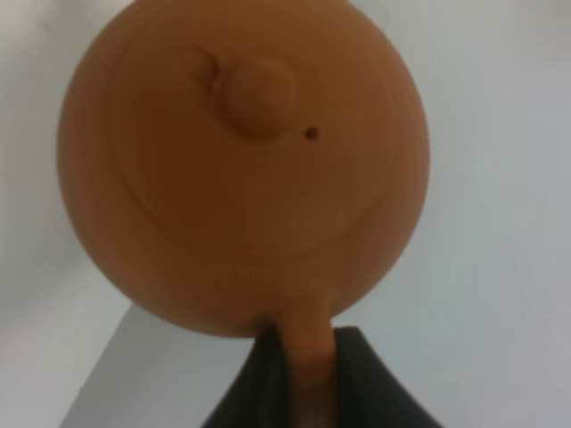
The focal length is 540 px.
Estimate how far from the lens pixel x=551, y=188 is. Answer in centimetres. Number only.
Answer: 32.5
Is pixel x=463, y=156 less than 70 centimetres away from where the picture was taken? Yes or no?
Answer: yes
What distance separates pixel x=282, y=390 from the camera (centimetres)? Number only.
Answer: 9.5
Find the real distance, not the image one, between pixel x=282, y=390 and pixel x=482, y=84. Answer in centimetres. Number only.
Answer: 27.6
